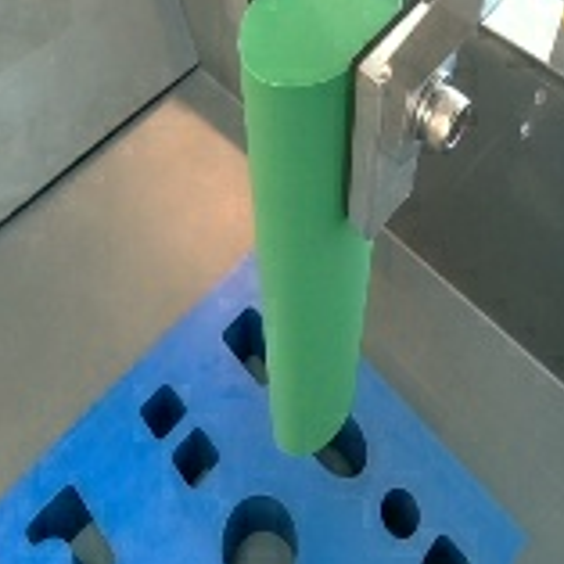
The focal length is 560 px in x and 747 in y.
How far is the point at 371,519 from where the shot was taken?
0.33 m

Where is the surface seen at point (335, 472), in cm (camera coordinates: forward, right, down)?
(38.3, 3.7, 9.7)

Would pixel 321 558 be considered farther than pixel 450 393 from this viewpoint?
No

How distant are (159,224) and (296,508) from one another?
0.24 m

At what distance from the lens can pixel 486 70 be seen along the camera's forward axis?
1.247ft

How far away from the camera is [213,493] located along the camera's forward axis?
1.093 ft

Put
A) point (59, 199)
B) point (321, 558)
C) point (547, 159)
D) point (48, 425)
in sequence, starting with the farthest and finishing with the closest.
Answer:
point (59, 199) → point (48, 425) → point (547, 159) → point (321, 558)

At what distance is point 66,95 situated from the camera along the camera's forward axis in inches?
20.17

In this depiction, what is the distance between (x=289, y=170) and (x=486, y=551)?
10.24 inches

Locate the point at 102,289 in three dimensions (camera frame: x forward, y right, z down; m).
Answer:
(0.461, -0.146, 0.004)

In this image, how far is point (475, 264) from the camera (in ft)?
1.43

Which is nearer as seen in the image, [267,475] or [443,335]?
[267,475]

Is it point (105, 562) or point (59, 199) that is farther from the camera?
point (59, 199)

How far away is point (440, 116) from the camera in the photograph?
0.11 meters

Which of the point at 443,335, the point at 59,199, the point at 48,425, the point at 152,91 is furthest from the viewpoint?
the point at 152,91

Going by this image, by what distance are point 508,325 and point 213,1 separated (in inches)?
13.68

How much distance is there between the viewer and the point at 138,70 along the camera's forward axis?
21.60 inches

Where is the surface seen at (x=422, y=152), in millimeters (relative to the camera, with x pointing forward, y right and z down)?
(436, 110, -76)

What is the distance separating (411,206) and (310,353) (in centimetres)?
31.2

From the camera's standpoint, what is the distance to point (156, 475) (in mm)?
338

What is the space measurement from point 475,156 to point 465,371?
0.12 metres

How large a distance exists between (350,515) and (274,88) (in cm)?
25.6

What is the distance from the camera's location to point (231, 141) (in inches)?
21.10
